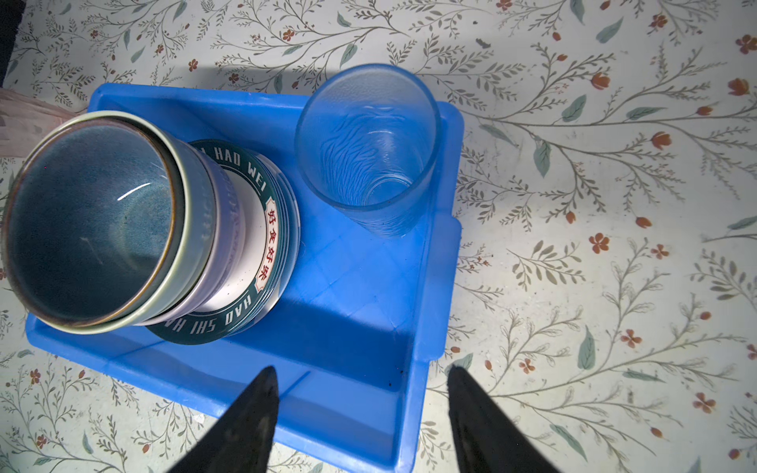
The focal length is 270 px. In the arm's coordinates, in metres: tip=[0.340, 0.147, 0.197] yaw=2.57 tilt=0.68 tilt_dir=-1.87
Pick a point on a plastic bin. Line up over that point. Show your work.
Plastic bin: pixel (351, 336)
Going straight down, the gripper lands at: (399, 318)
Gap right in the image ≈ -0.050 m
Gap up in the image ≈ -0.018 m
Image right, in the arm's axes = (cos(yaw), sin(yaw)) = (cos(2.57), sin(2.57)) = (-0.841, 0.541)
Image up, in the arm's axes = (-sin(yaw), cos(yaw)) = (-0.541, -0.841)
Move = gap right * image right + gap up * image up = -0.050 * (-0.841, 0.541) + (-0.018) * (-0.541, -0.841) = (0.052, -0.012) m
Target = tip + move = (0.340, 0.147) + (0.052, -0.012) = (0.392, 0.135) m
Length of the move = sqrt(0.052^2 + (-0.012)^2) = 0.053 m
Lined up already (within 0.02 m)? 0.053 >= 0.02, so no
